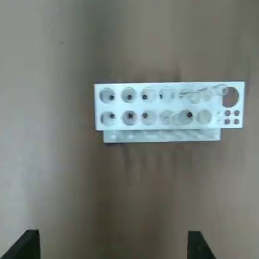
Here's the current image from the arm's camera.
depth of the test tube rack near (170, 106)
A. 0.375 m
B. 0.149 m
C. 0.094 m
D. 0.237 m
A
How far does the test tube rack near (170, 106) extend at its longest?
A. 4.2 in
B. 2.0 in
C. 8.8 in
C
